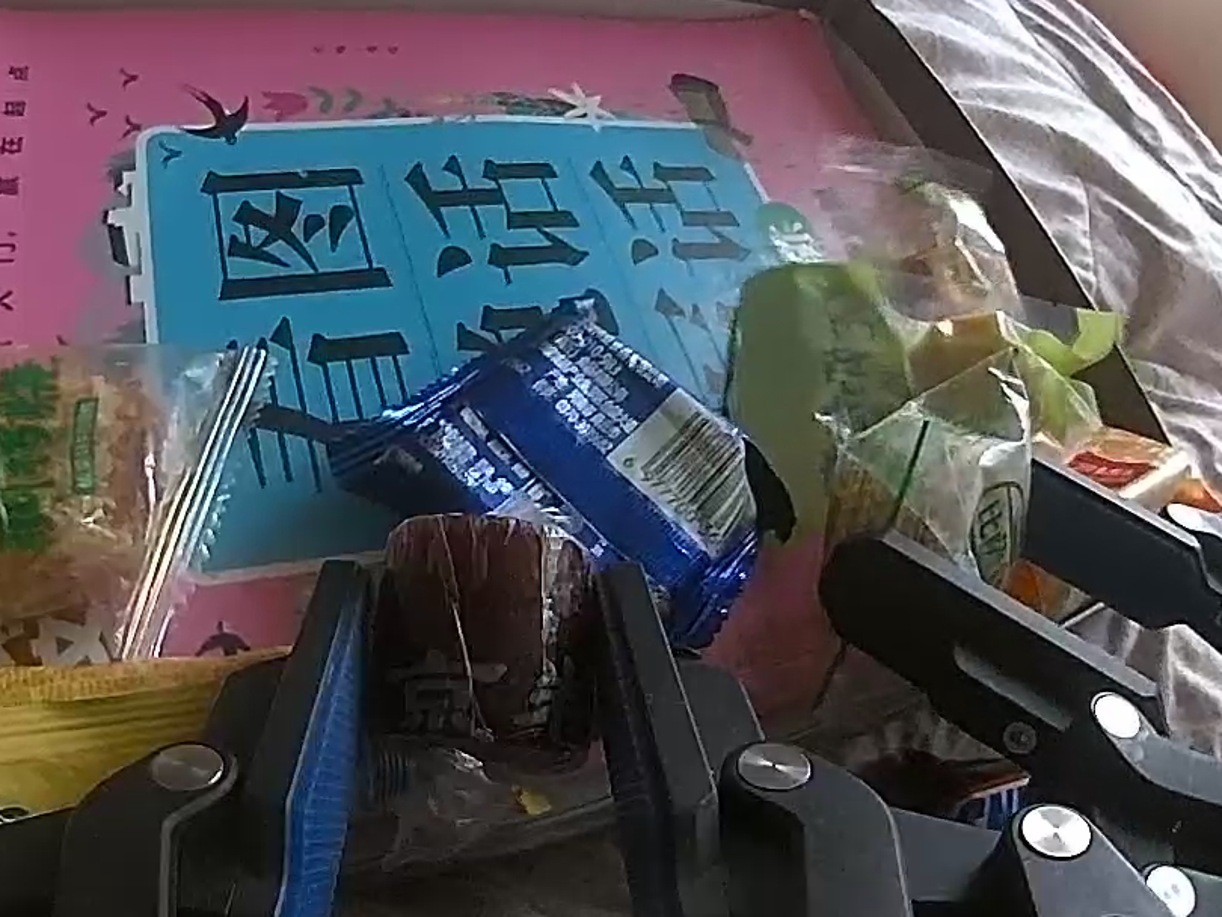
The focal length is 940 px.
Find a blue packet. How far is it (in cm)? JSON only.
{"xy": [564, 432], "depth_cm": 16.1}
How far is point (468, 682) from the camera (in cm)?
10.6
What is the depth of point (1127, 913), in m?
0.051
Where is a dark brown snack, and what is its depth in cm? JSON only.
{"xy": [489, 601], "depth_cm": 10.9}
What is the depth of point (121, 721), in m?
0.107
